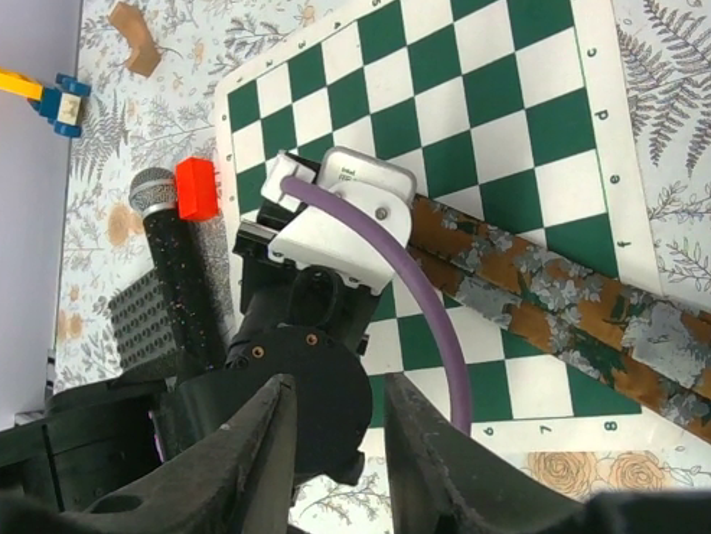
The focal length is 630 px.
how far ahead of the gripper tips is the chessboard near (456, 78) along its axis
Roughly is fine.
about 30 cm

How far left/right must the TCP travel to sit in line with the chessboard? Roughly is fine.
right by 8 cm

